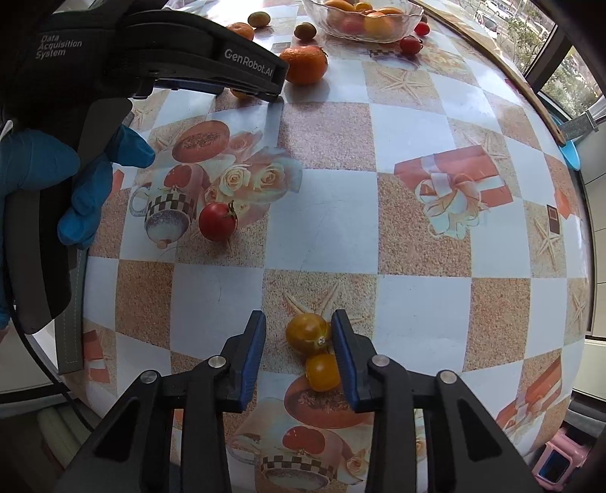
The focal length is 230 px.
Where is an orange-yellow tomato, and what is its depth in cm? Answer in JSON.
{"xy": [322, 375], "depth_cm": 10.7}
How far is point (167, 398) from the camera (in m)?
0.06
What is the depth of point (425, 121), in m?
0.13
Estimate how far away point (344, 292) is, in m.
0.13
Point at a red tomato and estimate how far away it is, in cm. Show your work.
Position in the image: (217, 221)
Edges: (216, 202), (219, 241)
Size in the image = √((219 - 216)² + (241 - 202)²) = 39 px
Physical size ≈ 2.2 cm
Distance from the camera = focal length × physical size / size in the image = 230 × 2.2 / 39 = 13.0 cm
